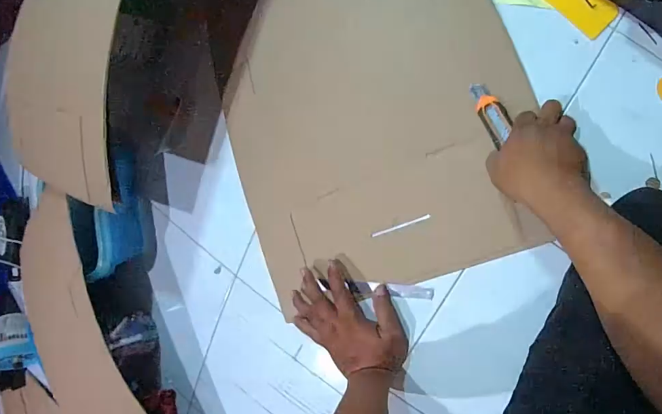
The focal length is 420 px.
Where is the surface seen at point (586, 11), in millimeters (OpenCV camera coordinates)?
(315, -286, 443)

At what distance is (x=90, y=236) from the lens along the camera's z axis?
0.632m

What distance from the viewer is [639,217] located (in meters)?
0.355

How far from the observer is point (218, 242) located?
67.5cm

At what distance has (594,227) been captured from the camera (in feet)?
1.004

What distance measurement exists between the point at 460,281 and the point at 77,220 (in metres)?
0.634

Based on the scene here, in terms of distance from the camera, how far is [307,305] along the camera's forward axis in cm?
56.8

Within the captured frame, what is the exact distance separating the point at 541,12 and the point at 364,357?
52.1 cm

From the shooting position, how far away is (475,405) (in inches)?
18.56

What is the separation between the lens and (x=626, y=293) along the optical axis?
265 mm

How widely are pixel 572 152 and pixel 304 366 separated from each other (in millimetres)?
479

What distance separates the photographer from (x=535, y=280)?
1.486ft

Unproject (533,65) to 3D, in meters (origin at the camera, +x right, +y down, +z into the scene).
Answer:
(0.247, -0.197, 0.477)

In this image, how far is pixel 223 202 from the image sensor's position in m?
0.674

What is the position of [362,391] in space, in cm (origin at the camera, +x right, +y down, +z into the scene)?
(3.4, 22.6, 48.0)
